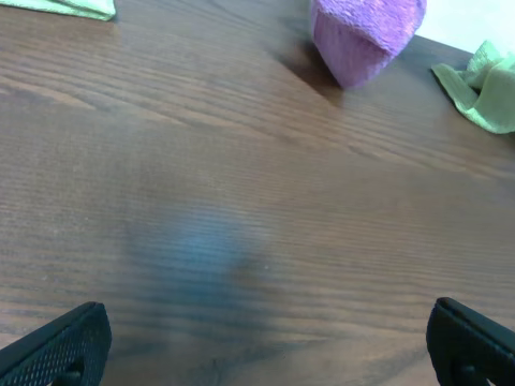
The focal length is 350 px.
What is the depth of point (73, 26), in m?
0.34
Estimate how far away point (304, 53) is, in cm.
45.6
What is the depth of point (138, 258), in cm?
22.4
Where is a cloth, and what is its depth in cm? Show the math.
Pixel: (365, 39)
Edges: (314, 43), (407, 43)
Span in the image = 407 - 314 = 93 px
Actual span ≈ 10.1 cm
Depth = focal length · actual span / span in the image = 350 · 10.1 / 93 = 38.0 cm
